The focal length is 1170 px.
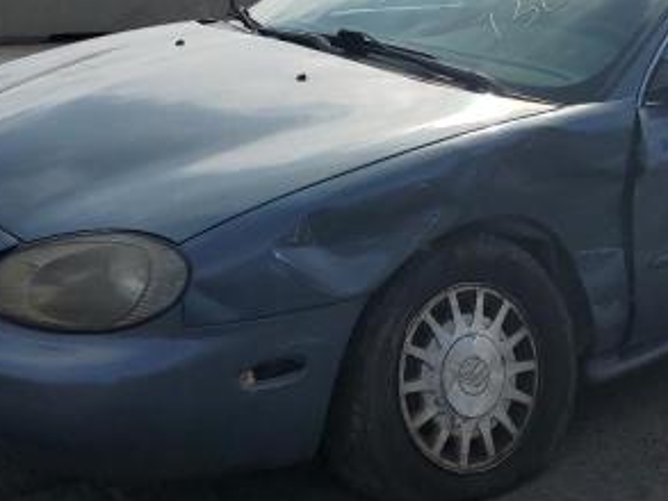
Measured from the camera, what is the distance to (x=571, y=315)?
3.10 meters

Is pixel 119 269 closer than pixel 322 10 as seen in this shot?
Yes

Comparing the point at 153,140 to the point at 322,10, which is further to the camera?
the point at 322,10

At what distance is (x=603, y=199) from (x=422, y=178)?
0.63 m

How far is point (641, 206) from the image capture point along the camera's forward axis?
10.3ft

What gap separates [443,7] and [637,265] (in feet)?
3.29

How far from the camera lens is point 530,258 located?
2.94 meters

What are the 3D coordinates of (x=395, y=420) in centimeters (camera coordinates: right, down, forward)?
(14, 39, 272)

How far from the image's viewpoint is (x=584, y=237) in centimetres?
304

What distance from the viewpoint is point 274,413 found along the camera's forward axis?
258cm

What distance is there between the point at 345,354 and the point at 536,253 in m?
0.67

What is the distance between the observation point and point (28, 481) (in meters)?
2.98

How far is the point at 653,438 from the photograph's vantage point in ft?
11.0

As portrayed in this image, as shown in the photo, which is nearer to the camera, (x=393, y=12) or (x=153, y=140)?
(x=153, y=140)

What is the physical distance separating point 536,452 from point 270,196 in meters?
1.03

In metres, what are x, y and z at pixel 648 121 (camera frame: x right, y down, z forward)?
(0.86, -0.35, 3.13)

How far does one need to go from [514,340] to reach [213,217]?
87 centimetres

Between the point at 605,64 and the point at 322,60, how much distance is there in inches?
31.6

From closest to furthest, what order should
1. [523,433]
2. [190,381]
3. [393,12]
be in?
[190,381] < [523,433] < [393,12]

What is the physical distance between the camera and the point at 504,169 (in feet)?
9.29

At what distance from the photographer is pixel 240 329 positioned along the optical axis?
97.8 inches

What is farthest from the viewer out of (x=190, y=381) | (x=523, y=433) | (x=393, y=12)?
(x=393, y=12)

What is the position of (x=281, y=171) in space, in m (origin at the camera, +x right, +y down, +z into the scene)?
(-0.12, -0.18, 2.63)
